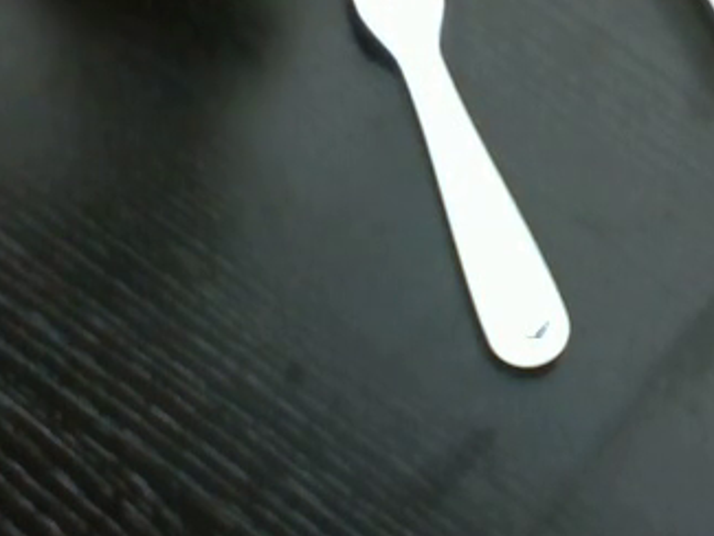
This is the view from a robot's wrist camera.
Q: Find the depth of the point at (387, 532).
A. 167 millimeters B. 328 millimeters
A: B. 328 millimeters
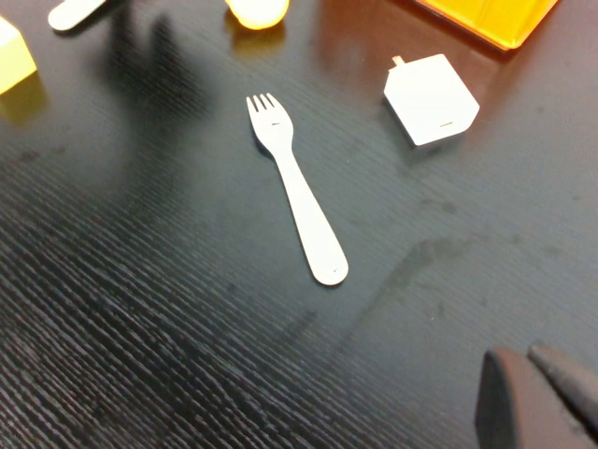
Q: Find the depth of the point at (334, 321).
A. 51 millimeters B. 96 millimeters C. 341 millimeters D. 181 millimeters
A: C. 341 millimeters
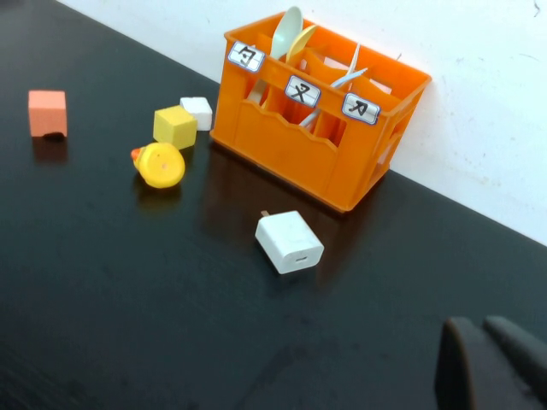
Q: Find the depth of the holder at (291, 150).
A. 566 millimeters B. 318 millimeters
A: A. 566 millimeters
